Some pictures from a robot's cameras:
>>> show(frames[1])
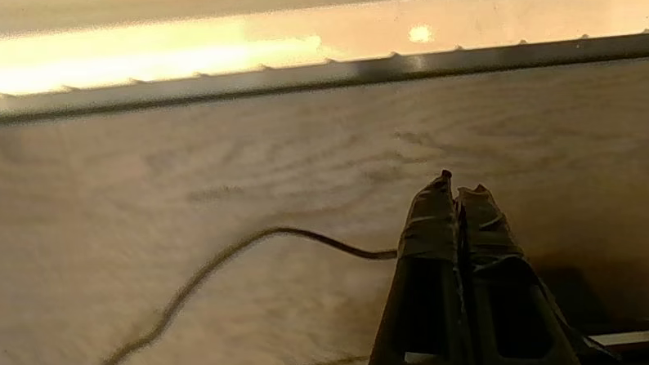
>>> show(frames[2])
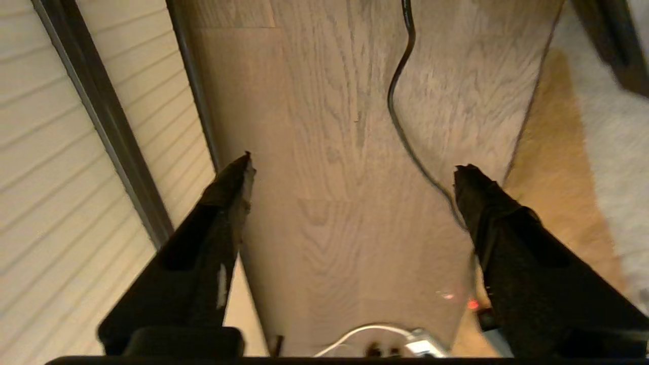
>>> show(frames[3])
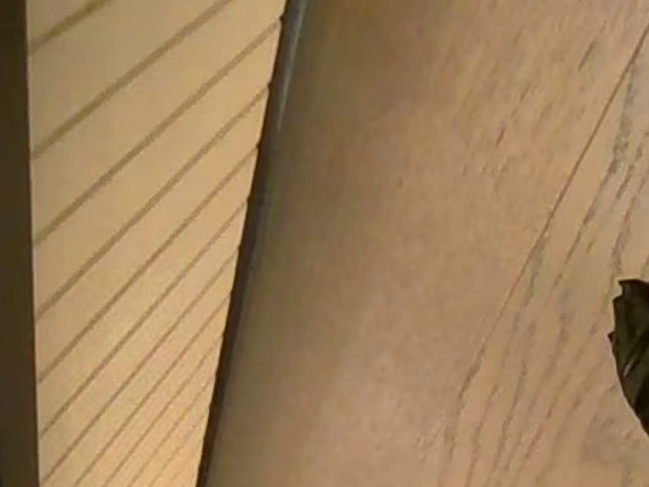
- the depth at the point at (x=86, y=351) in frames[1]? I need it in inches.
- Around 26.4 inches.
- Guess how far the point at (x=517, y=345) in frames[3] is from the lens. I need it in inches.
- About 16.5 inches.
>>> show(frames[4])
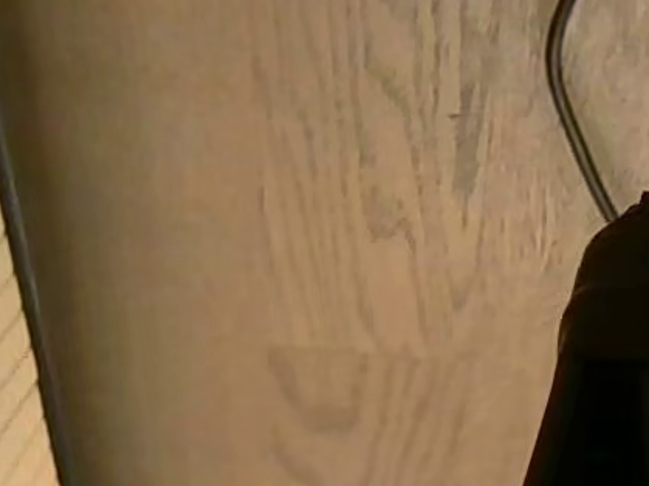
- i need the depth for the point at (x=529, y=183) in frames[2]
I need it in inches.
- Roughly 20.6 inches from the viewpoint.
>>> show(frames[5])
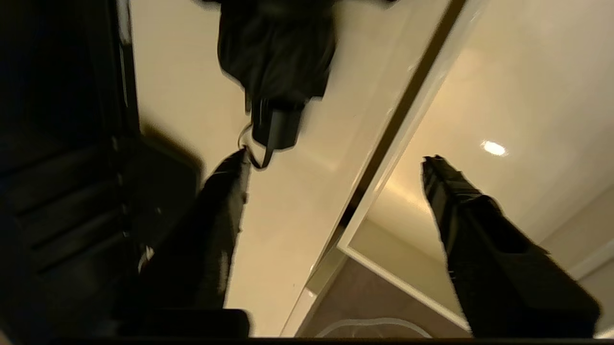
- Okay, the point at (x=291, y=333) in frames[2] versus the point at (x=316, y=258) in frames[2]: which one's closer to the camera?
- The point at (x=316, y=258) in frames[2] is the nearer one.
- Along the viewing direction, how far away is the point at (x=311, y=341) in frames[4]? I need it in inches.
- About 24.5 inches from the camera.
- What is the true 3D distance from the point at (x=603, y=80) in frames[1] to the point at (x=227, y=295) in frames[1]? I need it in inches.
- About 19.3 inches, straight-line.
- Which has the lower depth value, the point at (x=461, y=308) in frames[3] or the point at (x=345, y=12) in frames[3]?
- Pretty sure it's the point at (x=345, y=12) in frames[3].
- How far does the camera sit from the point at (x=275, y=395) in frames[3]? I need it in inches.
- Maybe 19.6 inches.
